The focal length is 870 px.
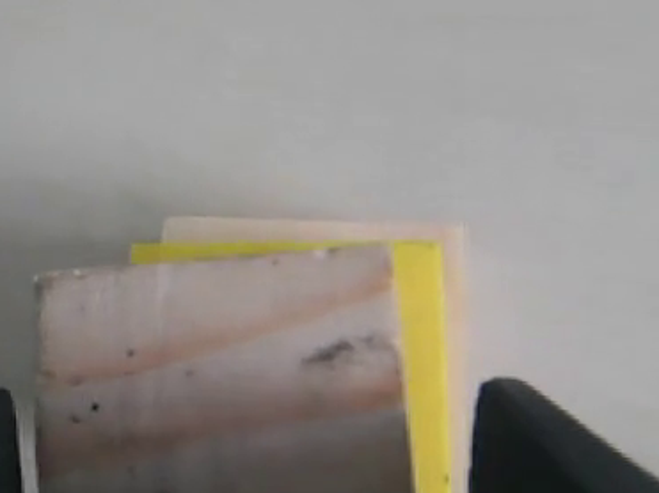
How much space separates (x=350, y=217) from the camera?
30.3 centimetres

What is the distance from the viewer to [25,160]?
307 millimetres

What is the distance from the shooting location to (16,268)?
306 millimetres

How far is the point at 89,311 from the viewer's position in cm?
11.1

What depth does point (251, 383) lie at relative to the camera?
111 mm

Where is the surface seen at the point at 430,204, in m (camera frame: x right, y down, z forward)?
(0.034, -0.014, 0.301)

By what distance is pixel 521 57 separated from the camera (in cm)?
30.3

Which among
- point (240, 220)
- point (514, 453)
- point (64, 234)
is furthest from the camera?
point (64, 234)

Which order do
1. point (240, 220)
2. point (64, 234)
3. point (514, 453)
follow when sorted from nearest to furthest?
point (514, 453)
point (240, 220)
point (64, 234)

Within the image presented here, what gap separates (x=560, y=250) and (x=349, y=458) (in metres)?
0.204

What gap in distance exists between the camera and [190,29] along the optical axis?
30.7 cm

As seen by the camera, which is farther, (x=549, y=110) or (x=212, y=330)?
(x=549, y=110)

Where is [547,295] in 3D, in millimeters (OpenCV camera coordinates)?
(71, 16, 299)

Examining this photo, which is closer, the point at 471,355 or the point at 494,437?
the point at 494,437

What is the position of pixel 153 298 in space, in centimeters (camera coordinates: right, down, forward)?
(-2.3, 0.7, 11.2)

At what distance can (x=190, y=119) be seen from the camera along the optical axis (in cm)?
30.6

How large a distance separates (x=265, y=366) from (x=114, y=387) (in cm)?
2.0

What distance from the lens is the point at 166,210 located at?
0.305m

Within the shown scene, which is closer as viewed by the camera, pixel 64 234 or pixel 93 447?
pixel 93 447

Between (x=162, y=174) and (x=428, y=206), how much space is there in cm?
9.3

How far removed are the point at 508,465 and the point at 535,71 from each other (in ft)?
0.730

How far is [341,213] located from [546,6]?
9.8cm
